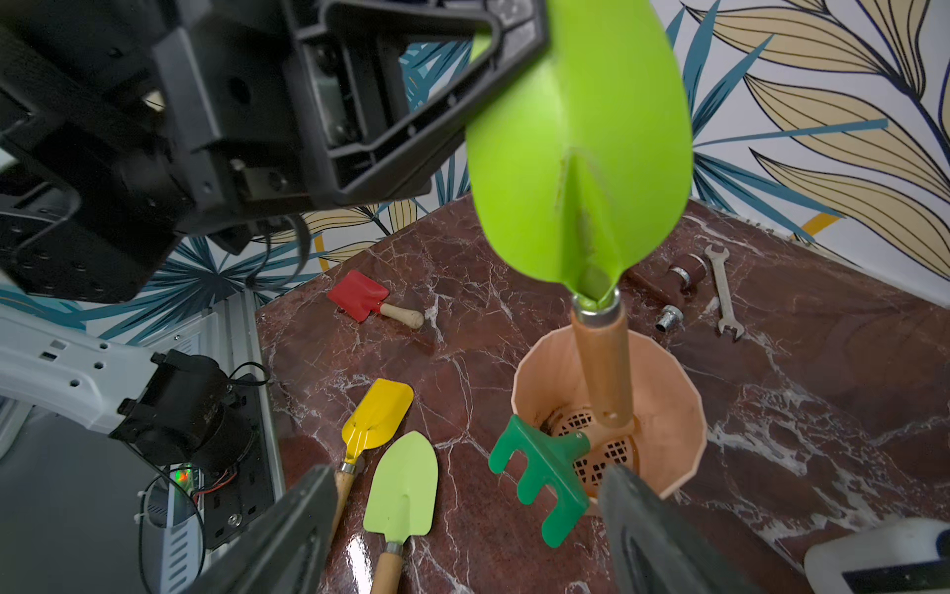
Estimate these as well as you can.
Query: How far do the fingertips need to slide left or right to match up with the yellow scoop seen at <371, 427>?
A. right by 11.2 centimetres
B. left by 11.2 centimetres
Result: B.
Query: So how far away from us is the lime-green spade seen at <401, 506> in this picture?
A. 11.1 centimetres
B. 19.5 centimetres
C. 34.4 centimetres
Result: C.
Query: Left/right offset of the lime-green spade seen at <401, 506> with respect to the end effector?
A. left by 7.0 centimetres
B. right by 7.0 centimetres
Result: A.
